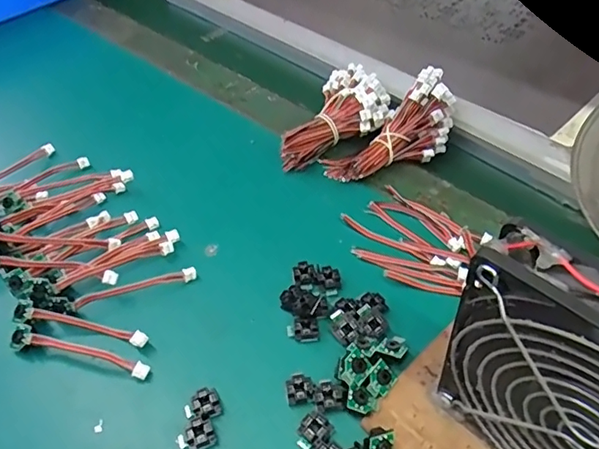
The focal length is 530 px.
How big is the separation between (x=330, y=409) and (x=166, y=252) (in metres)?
0.151

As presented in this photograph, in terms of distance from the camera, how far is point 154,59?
1.789 ft

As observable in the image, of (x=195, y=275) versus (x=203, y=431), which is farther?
(x=195, y=275)

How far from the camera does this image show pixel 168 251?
352 mm

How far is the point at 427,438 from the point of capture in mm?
262

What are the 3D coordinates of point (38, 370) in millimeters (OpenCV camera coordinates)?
(-153, 85, 309)

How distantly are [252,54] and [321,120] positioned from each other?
0.652 feet

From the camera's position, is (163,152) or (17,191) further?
(163,152)

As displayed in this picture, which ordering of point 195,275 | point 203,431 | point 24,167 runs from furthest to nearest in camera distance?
point 24,167
point 195,275
point 203,431

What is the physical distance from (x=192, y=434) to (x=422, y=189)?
0.741ft

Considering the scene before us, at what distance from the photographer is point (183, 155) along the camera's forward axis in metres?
0.442

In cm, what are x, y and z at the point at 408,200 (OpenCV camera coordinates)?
(7.7, -1.7, 37.5)

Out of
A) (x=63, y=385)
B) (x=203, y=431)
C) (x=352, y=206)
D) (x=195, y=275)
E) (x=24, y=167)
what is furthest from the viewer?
(x=24, y=167)

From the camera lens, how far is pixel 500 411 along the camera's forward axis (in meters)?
0.230

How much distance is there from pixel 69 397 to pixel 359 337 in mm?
164

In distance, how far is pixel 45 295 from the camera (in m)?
0.318

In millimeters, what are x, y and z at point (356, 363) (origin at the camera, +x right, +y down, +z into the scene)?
(29, 72, 274)

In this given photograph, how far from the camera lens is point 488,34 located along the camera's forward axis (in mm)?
526

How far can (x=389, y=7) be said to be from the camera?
23.18 inches

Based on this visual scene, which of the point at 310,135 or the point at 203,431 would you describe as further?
the point at 310,135

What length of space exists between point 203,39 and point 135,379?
15.91 inches

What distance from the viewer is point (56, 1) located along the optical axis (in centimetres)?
65.3

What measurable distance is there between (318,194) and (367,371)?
5.95 inches
